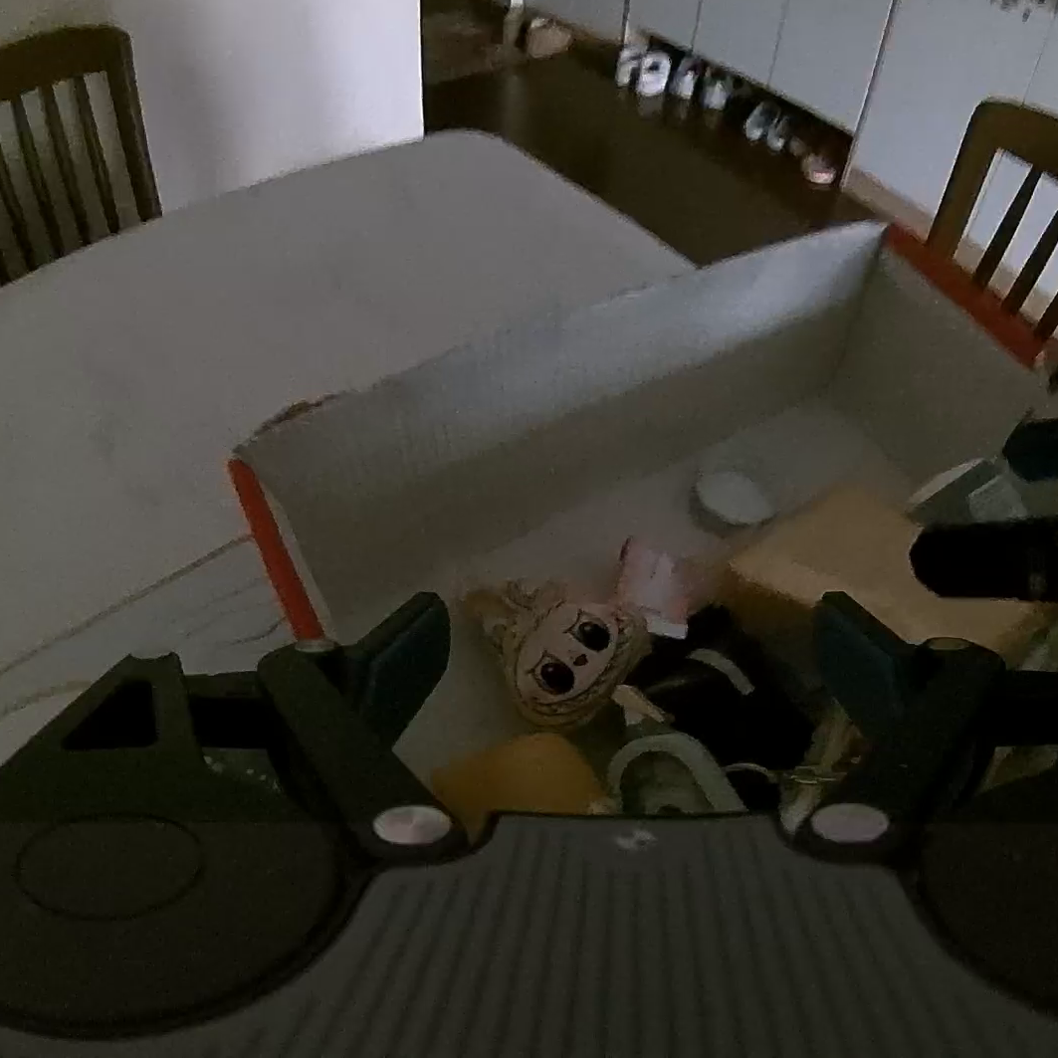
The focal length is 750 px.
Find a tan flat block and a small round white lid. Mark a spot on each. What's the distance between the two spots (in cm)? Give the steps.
Tan flat block: pixel (850, 561), depth ≈ 24.7 cm
Small round white lid: pixel (731, 500), depth ≈ 32.7 cm
Difference across the image ≈ 3.5 cm
Depth difference = 32.7 − 24.7 = 8.0 cm
Straight-line distance = √(difference across the image² + depth difference²) = √(3.5² + 8.0²) = 8.7 cm
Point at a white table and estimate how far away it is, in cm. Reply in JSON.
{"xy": [143, 360], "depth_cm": 34.3}
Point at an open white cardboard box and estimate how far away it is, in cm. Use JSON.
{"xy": [561, 370], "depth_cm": 25.1}
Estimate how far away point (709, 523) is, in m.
0.319
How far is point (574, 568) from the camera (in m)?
0.296
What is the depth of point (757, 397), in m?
0.344
